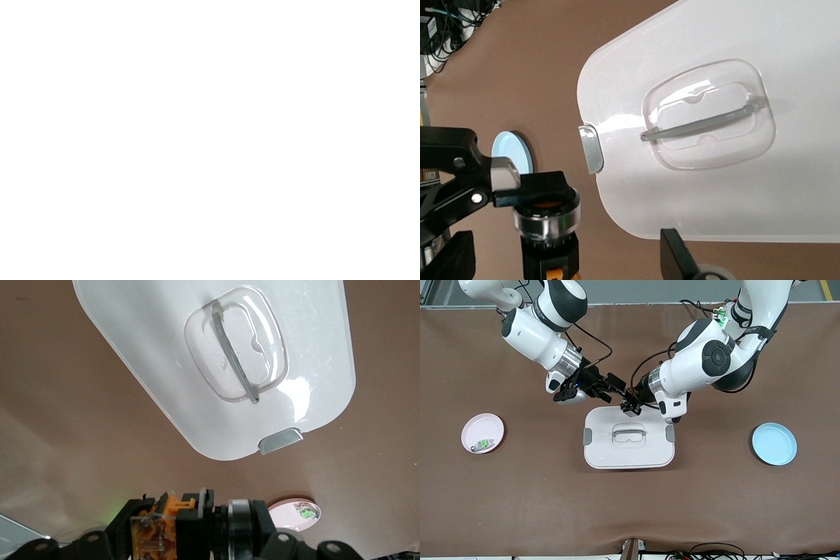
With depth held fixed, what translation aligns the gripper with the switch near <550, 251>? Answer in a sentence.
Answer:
For a straight-on approach to the switch near <550, 251>, shift the end effector 1.0 centimetres to the left and 1.2 centimetres down.
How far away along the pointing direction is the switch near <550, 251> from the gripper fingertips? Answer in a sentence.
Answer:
Ignoring sideways offset, the switch near <550, 251> is ahead of the fingertips along the approach axis by 0.7 centimetres.
